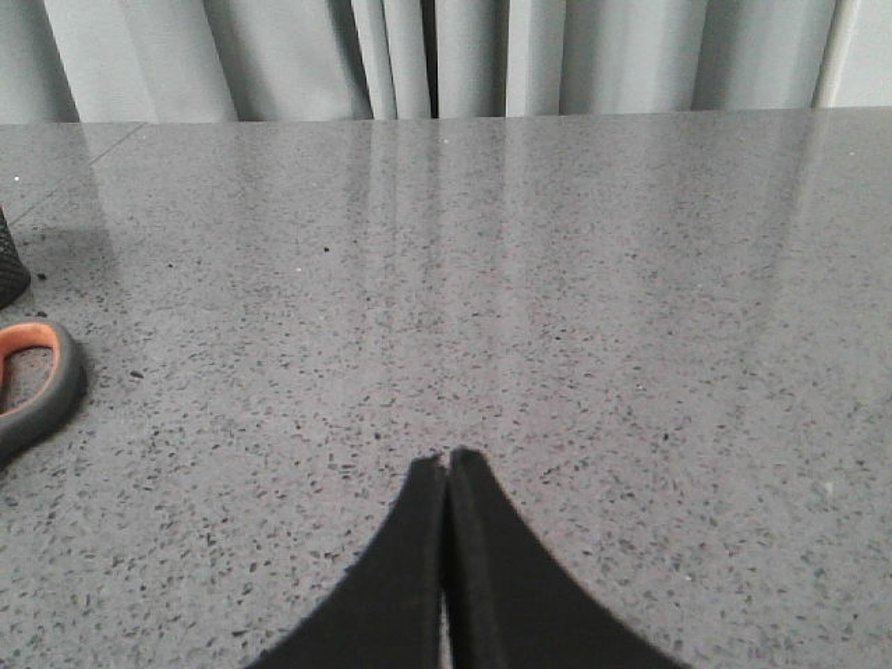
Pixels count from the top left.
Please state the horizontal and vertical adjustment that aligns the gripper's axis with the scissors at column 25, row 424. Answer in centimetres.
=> 13.6 cm to the left / 3.8 cm down
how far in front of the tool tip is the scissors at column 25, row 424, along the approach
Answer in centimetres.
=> 9.9 cm
